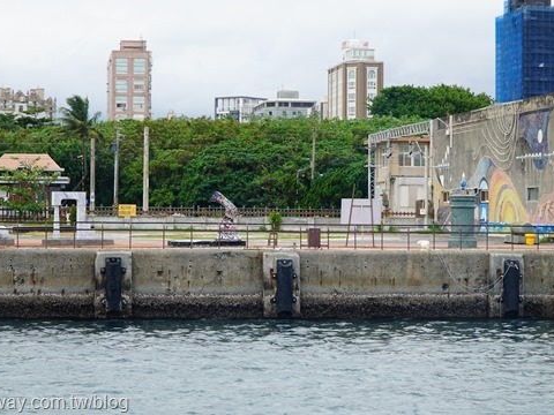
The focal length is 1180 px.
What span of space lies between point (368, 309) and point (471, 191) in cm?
1872

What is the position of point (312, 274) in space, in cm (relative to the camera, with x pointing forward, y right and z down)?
(3967, 118, 227)

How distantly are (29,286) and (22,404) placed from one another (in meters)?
12.5

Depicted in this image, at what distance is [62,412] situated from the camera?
2611 cm

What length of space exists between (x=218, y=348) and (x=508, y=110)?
28.0m

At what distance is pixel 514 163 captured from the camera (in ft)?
185

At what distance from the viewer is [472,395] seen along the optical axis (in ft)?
93.9

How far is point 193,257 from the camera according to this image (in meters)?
39.4

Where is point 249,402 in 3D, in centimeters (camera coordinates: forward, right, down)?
(2743, -63, 455)

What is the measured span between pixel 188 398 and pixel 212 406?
3.35ft

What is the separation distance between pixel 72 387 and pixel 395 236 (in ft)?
103

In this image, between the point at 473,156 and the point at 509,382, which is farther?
the point at 473,156

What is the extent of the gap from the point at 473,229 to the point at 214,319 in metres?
15.4

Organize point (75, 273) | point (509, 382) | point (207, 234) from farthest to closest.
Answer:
point (207, 234) > point (75, 273) > point (509, 382)

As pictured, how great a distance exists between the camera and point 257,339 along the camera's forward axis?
35.7m

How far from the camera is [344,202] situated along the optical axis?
164 ft

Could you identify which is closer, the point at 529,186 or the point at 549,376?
the point at 549,376

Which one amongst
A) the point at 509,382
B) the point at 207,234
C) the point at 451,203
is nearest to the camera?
the point at 509,382

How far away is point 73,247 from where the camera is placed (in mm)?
42470

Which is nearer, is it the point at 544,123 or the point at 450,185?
the point at 544,123

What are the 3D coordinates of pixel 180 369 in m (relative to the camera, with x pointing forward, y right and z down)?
(31.07, -2.54, 4.28)

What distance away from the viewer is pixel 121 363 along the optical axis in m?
31.6

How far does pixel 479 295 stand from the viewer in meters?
40.2
